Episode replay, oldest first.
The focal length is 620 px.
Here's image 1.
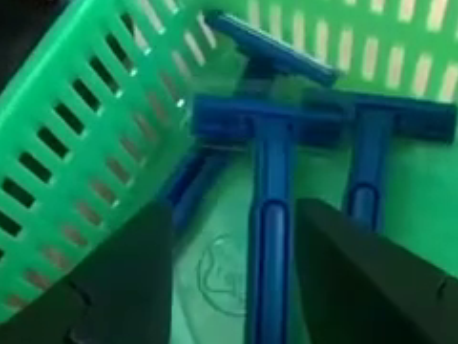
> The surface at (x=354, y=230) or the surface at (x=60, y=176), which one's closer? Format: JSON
{"estimate": "surface at (x=354, y=230)"}
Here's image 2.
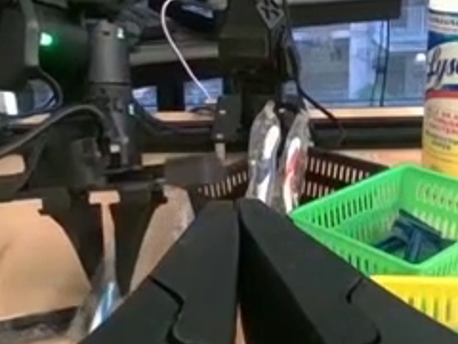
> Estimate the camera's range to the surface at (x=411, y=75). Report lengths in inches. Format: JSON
{"estimate_in": 131.6}
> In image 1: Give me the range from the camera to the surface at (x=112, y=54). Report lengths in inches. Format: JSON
{"estimate_in": 6.0}
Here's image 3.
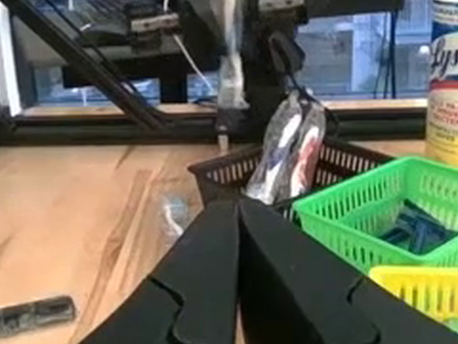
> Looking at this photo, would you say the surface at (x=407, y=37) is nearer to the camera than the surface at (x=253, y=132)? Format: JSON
{"estimate": false}
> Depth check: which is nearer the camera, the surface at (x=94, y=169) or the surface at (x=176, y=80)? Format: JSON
{"estimate": "surface at (x=94, y=169)"}
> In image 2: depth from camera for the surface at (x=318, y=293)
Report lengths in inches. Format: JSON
{"estimate_in": 2.8}
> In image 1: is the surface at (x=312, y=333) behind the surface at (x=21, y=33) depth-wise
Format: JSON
{"estimate": false}
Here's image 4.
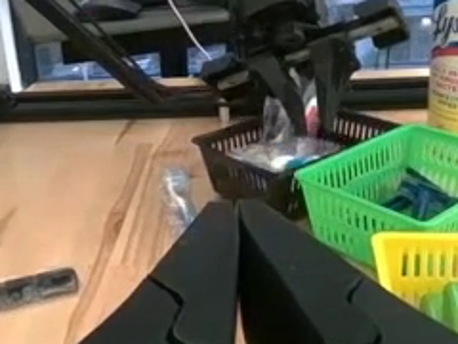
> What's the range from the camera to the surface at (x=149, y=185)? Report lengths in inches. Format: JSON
{"estimate_in": 23.4}
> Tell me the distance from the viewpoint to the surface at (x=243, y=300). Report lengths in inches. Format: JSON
{"estimate_in": 3.6}
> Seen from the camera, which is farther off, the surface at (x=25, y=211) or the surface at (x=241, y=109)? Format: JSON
{"estimate": "surface at (x=241, y=109)"}
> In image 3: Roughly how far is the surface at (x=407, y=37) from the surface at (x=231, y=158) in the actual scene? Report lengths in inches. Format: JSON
{"estimate_in": 113.4}
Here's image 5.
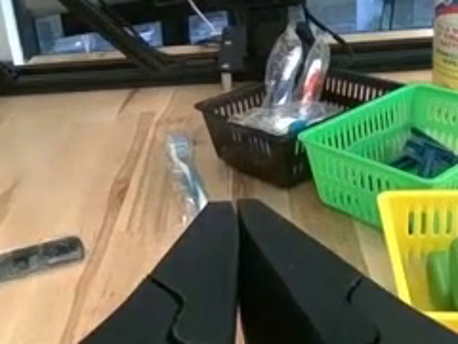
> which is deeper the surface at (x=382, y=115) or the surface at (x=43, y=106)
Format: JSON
{"estimate": "surface at (x=43, y=106)"}
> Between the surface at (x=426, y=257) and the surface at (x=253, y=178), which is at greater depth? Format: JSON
{"estimate": "surface at (x=253, y=178)"}
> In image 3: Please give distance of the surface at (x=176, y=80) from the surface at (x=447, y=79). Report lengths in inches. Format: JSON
{"estimate_in": 24.3}
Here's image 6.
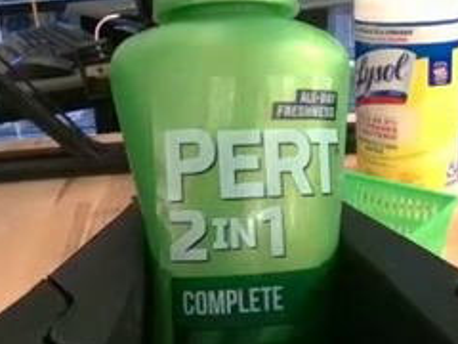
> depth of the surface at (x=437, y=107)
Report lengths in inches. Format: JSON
{"estimate_in": 24.2}
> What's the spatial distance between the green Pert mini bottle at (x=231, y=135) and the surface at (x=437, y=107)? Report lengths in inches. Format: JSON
{"estimate_in": 22.5}
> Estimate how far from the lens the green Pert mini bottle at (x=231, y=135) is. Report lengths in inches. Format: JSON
{"estimate_in": 3.2}
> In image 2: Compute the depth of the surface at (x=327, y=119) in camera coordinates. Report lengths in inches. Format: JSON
{"estimate_in": 32.4}
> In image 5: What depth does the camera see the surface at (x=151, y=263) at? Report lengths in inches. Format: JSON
{"estimate_in": 16.9}
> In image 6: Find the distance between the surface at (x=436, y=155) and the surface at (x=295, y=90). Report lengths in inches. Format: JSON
{"estimate_in": 22.9}
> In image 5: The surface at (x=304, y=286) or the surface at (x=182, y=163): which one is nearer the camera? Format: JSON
{"estimate": "surface at (x=304, y=286)"}
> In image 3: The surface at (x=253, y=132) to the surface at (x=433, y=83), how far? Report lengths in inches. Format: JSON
{"estimate_in": 9.0}
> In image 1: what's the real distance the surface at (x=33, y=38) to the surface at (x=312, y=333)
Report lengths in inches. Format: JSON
{"estimate_in": 5.9}
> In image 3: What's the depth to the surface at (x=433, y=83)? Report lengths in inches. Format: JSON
{"estimate_in": 24.2}
